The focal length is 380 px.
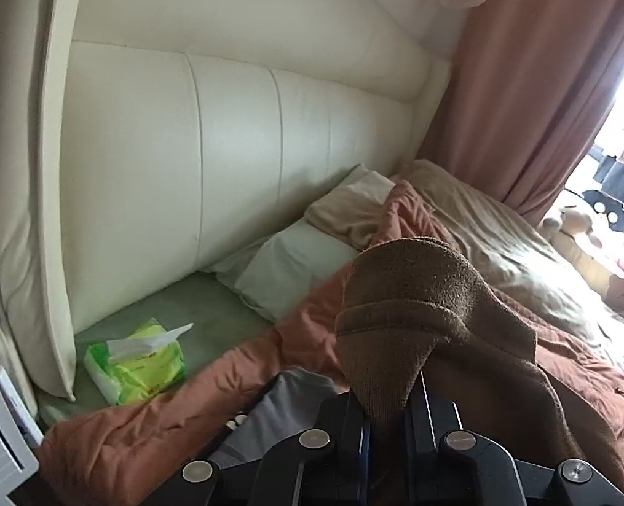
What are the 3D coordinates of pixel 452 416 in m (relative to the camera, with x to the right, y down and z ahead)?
(0.034, 0.041, 0.084)

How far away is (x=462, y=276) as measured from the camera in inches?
4.48

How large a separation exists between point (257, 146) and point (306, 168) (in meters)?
0.21

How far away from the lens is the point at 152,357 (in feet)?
1.54

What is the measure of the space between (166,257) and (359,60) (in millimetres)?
703

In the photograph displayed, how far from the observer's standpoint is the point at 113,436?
0.36 m

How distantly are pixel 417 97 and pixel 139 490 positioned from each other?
166.2 cm

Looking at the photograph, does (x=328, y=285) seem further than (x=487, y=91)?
No

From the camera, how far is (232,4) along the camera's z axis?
1.530 ft

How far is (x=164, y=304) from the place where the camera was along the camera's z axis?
0.61m

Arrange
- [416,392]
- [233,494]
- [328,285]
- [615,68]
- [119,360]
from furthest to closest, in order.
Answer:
1. [615,68]
2. [328,285]
3. [119,360]
4. [416,392]
5. [233,494]

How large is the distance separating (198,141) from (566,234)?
1.72 meters

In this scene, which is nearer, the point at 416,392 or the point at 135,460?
the point at 416,392

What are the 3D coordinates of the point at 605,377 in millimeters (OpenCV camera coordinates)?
(909, 400, 878)

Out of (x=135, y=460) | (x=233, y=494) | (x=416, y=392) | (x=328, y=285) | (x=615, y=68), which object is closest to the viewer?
(x=233, y=494)

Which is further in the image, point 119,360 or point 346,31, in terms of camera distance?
point 346,31

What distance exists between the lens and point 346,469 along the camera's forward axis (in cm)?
7.2

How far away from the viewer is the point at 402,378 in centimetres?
9.5

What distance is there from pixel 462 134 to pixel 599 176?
1.01 meters

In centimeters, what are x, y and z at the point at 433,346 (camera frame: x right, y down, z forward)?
(3.4, 2.7, 10.2)

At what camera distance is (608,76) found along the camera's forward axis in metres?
1.14

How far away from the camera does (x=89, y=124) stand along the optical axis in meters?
0.35

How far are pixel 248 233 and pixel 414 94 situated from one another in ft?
3.66
